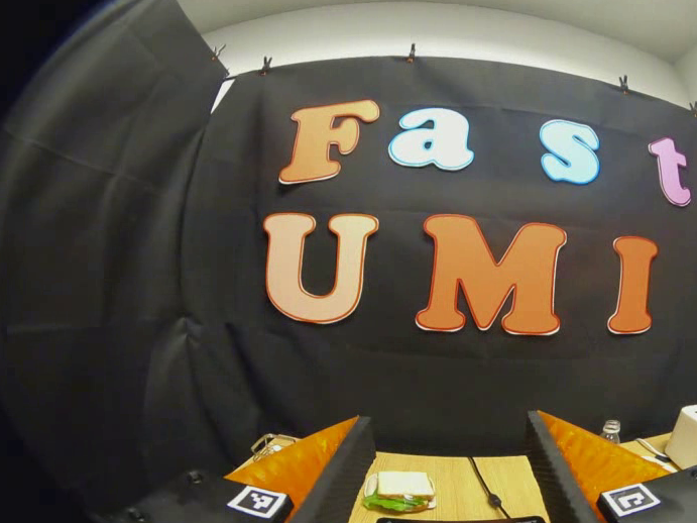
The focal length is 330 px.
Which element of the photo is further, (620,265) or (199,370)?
(199,370)

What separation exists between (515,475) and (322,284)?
69.3 centimetres

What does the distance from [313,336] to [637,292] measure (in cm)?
86.6

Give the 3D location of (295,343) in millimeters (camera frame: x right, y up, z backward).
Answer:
(-146, -234, -803)

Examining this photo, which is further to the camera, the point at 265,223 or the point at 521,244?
the point at 265,223

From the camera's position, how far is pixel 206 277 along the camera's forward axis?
854 millimetres

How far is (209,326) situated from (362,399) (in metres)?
0.47

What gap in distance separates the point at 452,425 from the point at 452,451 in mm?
96

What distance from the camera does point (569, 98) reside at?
70.8 cm

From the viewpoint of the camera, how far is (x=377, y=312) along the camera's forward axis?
0.75 m

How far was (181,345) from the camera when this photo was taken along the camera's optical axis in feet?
2.54

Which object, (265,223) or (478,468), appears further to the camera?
(265,223)

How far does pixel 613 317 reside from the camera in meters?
0.59

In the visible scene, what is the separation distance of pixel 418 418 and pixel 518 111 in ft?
3.27

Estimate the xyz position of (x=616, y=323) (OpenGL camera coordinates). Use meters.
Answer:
(0.662, -0.180, -0.589)

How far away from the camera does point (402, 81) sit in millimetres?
851

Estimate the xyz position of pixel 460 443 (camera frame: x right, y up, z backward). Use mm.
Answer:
(253, -533, -668)

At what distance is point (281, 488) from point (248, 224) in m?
0.88

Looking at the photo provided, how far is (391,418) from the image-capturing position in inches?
28.33

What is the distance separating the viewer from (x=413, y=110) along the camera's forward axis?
818 mm

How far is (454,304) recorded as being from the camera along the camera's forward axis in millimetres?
701
